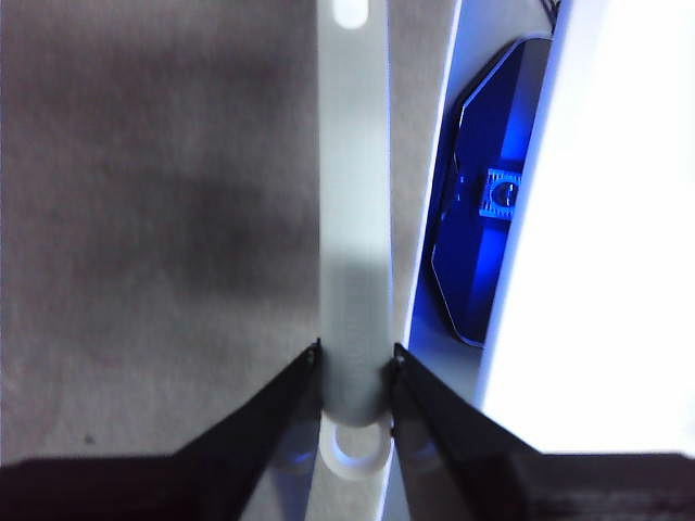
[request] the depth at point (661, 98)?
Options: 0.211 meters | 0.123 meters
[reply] 0.211 meters
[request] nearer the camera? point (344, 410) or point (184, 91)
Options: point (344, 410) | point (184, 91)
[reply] point (344, 410)
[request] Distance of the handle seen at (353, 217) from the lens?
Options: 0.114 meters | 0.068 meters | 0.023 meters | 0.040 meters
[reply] 0.114 meters
